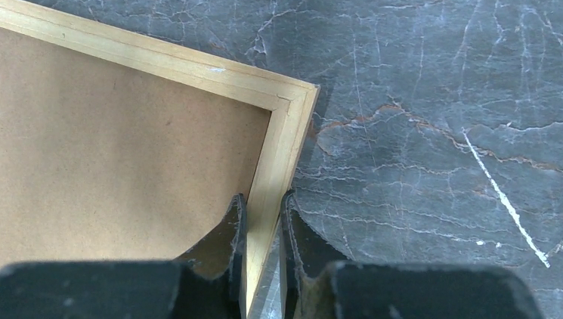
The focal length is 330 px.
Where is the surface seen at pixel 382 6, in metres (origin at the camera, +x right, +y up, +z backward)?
(0.041, 0.062, -0.134)

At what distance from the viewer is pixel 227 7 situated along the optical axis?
0.145 metres

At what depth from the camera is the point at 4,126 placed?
0.172m

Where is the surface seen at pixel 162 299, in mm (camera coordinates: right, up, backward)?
(-12, -14, -33)

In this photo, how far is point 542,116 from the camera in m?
0.131

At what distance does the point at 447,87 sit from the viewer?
0.444 ft

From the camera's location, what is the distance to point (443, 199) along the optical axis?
0.144 m

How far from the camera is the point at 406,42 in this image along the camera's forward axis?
0.135m

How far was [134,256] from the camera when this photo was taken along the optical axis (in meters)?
0.172

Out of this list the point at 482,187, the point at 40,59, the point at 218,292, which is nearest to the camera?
the point at 218,292

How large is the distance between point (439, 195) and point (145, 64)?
14.5 cm

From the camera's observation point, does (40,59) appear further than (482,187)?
Yes

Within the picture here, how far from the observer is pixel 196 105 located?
15.0cm

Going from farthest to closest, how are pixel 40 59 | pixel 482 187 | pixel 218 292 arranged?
1. pixel 40 59
2. pixel 482 187
3. pixel 218 292

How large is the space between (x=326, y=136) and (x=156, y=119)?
0.081 m

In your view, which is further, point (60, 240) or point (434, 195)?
point (60, 240)

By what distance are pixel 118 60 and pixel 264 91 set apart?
7.3 cm

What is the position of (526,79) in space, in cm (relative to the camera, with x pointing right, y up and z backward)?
(9.5, 3.1, -13.0)

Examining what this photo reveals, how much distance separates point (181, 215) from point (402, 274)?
0.144m

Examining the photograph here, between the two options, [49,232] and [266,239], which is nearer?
[266,239]

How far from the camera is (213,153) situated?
0.502 feet

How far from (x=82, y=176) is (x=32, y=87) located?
53mm

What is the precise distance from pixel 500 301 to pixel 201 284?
3.4 cm
